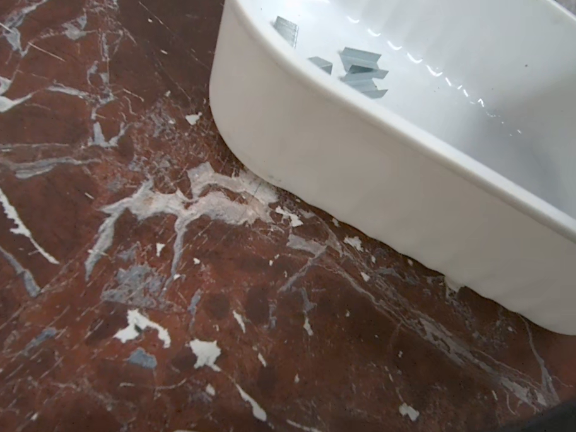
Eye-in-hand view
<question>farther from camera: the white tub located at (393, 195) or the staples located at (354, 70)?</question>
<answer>staples</answer>
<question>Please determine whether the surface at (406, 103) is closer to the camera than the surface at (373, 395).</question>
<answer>No</answer>
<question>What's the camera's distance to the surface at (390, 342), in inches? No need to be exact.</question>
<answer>7</answer>
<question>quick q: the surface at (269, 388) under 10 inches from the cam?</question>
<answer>Yes</answer>
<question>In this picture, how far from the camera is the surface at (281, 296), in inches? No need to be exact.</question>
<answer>6</answer>
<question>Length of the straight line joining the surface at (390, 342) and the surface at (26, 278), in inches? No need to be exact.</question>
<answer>5</answer>
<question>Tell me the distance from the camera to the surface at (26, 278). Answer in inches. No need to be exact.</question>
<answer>5</answer>
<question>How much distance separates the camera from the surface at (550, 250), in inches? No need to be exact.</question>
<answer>6</answer>
